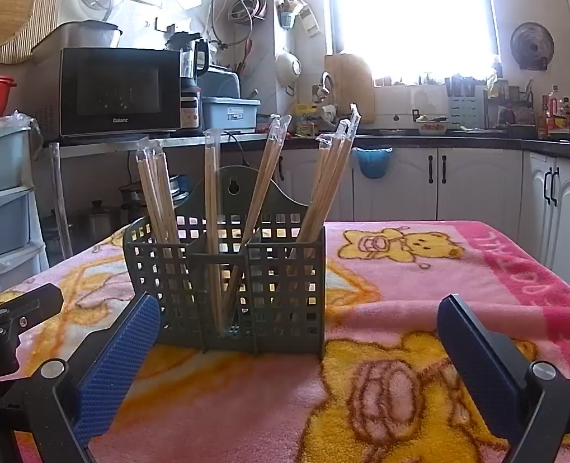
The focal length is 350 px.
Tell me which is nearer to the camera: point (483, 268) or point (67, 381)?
point (67, 381)

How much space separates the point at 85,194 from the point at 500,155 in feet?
5.756

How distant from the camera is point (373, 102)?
78.41 inches

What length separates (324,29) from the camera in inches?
78.75

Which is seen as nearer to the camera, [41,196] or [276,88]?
[41,196]

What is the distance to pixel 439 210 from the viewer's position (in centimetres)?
146.5

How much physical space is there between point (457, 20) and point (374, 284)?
2126 mm

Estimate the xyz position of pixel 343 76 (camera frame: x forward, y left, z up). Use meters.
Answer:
(1.991, -0.364, 0.972)

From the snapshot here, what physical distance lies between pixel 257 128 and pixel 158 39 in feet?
2.319

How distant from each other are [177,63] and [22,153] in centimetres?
54.9

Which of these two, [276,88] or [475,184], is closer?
[475,184]

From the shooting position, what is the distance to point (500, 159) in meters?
1.278

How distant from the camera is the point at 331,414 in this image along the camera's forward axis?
218 mm

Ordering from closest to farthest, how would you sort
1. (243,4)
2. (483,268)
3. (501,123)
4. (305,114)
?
(483,268) < (501,123) < (243,4) < (305,114)

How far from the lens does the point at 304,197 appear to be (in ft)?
5.760

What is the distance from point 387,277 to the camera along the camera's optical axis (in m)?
0.438

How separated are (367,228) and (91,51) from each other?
2.868 feet

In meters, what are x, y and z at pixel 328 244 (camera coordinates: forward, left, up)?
(0.592, -0.074, -0.022)

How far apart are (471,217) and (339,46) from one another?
146.1cm

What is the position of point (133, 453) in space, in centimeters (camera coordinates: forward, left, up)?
(17.7, 10.1, -14.9)

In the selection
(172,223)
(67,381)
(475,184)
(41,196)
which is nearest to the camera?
(67,381)

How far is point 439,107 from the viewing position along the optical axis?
5.932 feet

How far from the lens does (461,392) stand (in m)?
0.217
